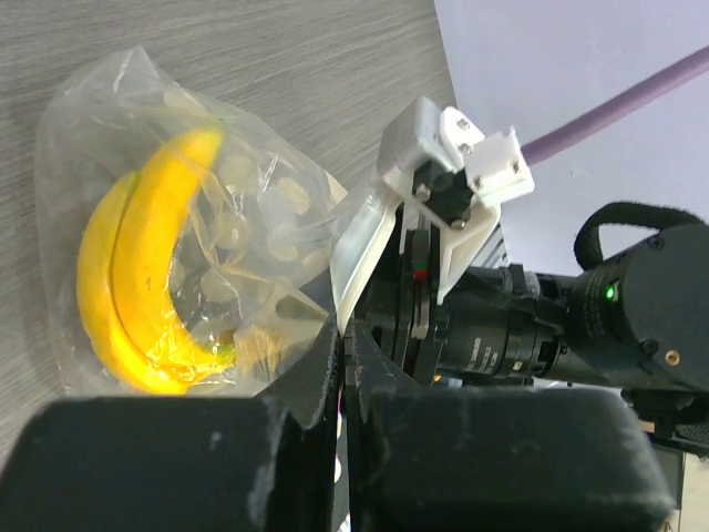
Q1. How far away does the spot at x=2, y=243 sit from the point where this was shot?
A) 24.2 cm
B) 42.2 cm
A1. A

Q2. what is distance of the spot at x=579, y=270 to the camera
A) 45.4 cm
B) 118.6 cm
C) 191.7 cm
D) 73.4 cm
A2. D

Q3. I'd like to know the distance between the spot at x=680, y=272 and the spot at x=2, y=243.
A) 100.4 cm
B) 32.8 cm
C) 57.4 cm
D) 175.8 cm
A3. B

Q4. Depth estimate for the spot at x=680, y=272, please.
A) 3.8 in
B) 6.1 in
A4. B

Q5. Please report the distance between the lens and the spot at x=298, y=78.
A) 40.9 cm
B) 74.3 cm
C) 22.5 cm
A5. A

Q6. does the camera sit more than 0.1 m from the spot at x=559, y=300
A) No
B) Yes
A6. B

